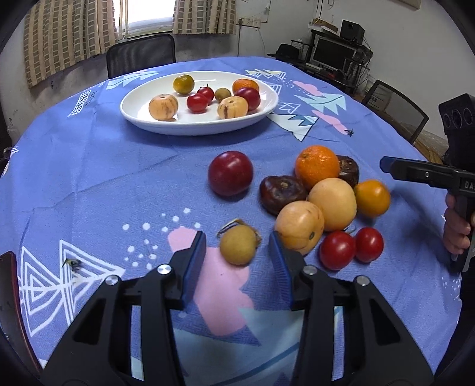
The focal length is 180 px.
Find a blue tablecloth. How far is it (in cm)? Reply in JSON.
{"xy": [104, 184], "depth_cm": 15.5}
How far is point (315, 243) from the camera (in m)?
0.120
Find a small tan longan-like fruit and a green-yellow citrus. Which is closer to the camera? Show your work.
Small tan longan-like fruit: at (238, 244), depth ≈ 11.6 cm
Green-yellow citrus: at (183, 84), depth ≈ 27.9 cm
Depths: 11.6 < 27.9
Closer: small tan longan-like fruit
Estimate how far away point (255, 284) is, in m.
0.116
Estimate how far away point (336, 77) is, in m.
1.012
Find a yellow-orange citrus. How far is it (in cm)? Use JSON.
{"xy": [372, 197], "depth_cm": 13.6}
